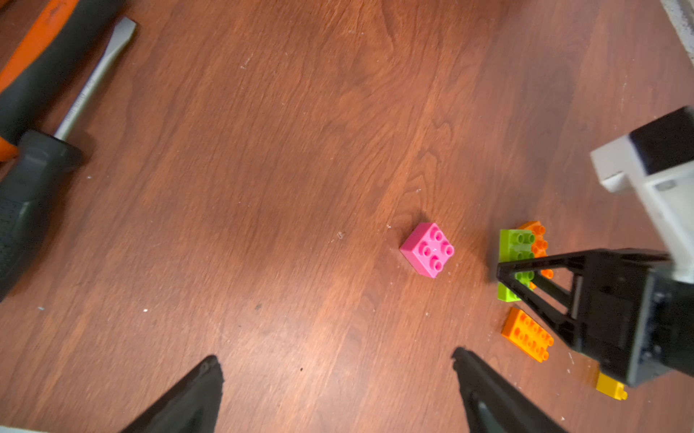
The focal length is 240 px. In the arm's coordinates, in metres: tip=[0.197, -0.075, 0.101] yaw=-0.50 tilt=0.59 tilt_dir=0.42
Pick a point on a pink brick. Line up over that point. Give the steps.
Pink brick: at (427, 250)
Where the gripper would land: (294, 293)
Gap right in the picture ≈ 0.108 m
Gap up in the picture ≈ 0.027 m
Picture right, in the arm's axes = (cos(yaw), sin(yaw)) = (cos(-0.50), sin(-0.50)) = (0.878, -0.479)
Picture up, in the arm's axes = (-sin(yaw), cos(yaw)) = (0.479, 0.878)
Move = gap right * picture right + gap up * picture up = 0.108 * (0.878, -0.479) + 0.027 * (0.479, 0.878) = (0.108, -0.028) m
Target = tip + move = (0.197, -0.075) + (0.108, -0.028) = (0.305, -0.103) m
Length of the move = sqrt(0.108^2 + (-0.028)^2) = 0.112 m
Lined up before moving (within 0.02 m)? 0.112 >= 0.02, so no
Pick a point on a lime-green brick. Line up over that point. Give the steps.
Lime-green brick: at (517, 241)
Where the gripper would land: (294, 293)
Gap right in the picture ≈ 0.218 m
Gap up in the picture ≈ 0.030 m
Picture right, in the arm's axes = (cos(yaw), sin(yaw)) = (cos(-0.50), sin(-0.50)) = (0.878, -0.479)
Picture up, in the arm's axes = (-sin(yaw), cos(yaw)) = (0.479, 0.878)
Move = gap right * picture right + gap up * picture up = 0.218 * (0.878, -0.479) + 0.030 * (0.479, 0.878) = (0.206, -0.078) m
Target = tip + move = (0.197, -0.075) + (0.206, -0.078) = (0.403, -0.153) m
Length of the move = sqrt(0.206^2 + (-0.078)^2) = 0.220 m
Lined up before moving (within 0.02 m)? 0.220 >= 0.02, so no
